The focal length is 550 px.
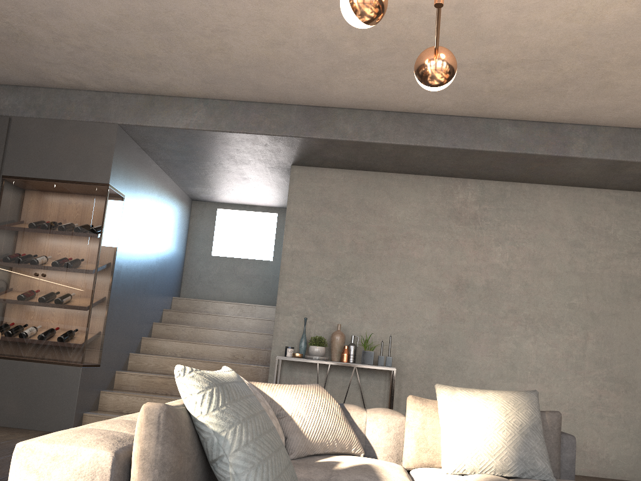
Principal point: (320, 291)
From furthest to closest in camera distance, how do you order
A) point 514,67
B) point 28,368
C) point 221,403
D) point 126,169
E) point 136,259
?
1. point 136,259
2. point 126,169
3. point 28,368
4. point 514,67
5. point 221,403

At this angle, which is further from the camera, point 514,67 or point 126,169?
point 126,169

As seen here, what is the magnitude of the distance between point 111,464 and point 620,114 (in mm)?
4770

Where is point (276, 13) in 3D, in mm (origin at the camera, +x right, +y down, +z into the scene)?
(-291, -1831, 3646)

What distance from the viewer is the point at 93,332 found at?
4.90 m

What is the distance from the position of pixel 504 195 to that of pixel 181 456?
4861mm

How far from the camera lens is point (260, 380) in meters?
5.63

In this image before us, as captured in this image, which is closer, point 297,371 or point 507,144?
point 507,144

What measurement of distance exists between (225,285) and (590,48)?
4.91m

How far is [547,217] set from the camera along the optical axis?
5.44 m

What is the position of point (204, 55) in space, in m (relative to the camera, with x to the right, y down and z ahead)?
(-0.89, -1.82, 4.26)

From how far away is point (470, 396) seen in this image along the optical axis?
2776mm

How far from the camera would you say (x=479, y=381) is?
5.27 m

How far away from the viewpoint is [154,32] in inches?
158

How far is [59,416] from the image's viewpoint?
4.70 metres

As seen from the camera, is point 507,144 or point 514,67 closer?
point 514,67

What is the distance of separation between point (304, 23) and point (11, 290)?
3374 mm

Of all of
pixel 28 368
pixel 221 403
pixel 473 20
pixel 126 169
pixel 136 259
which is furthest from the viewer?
pixel 136 259

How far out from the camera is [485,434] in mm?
2604

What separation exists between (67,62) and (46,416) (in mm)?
2967

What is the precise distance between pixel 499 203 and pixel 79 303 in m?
4.06

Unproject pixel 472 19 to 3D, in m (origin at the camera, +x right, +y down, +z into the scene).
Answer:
(0.97, -1.72, 3.51)

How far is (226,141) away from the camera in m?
5.16
